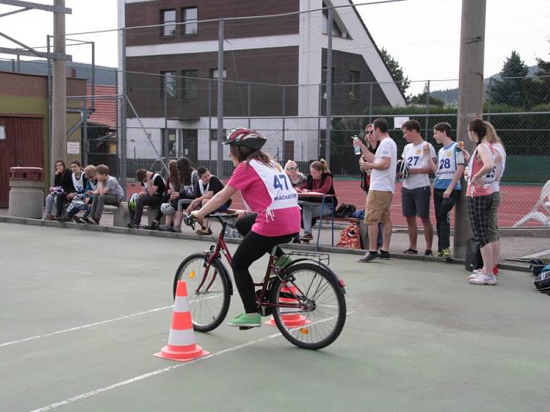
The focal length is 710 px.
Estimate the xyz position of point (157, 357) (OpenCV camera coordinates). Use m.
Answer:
(-0.95, 1.24, 5.77)

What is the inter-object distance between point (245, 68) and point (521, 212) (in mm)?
18809

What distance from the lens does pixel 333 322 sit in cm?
592

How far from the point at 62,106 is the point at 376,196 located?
974 cm

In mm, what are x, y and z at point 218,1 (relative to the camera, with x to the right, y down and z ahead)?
(-3180, -11441, 39712)

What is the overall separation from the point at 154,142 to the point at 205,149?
173 inches

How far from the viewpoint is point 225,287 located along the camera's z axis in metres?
6.45

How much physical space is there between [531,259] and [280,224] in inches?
213

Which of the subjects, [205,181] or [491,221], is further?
[205,181]

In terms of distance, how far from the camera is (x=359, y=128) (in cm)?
2977

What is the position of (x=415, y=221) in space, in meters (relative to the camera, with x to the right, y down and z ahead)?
(2.17, 0.23, 11.02)

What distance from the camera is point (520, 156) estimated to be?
89.0ft

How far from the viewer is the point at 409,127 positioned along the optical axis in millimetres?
10566

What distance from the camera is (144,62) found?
39596 millimetres

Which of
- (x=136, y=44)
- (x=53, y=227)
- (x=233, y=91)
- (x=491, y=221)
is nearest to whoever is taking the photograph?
(x=491, y=221)

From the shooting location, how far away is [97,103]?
29297 mm

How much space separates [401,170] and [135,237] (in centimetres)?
582

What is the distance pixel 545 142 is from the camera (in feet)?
87.3

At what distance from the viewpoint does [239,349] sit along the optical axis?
607cm

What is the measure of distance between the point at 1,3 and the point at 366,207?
33.4 feet

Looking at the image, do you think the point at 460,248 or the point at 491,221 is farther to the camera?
the point at 460,248

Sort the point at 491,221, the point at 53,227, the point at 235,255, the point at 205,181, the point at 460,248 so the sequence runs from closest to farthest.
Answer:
the point at 235,255, the point at 491,221, the point at 460,248, the point at 205,181, the point at 53,227

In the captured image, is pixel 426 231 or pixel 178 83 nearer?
pixel 426 231
